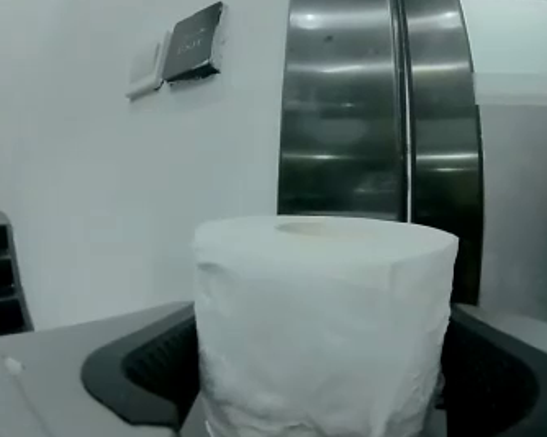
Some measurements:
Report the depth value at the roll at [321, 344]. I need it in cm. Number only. 5.0
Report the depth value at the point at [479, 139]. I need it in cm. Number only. 25.0
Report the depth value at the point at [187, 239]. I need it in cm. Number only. 27.6
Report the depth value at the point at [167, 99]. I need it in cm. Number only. 29.3
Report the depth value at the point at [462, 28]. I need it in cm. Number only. 23.5
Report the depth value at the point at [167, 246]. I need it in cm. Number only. 29.6
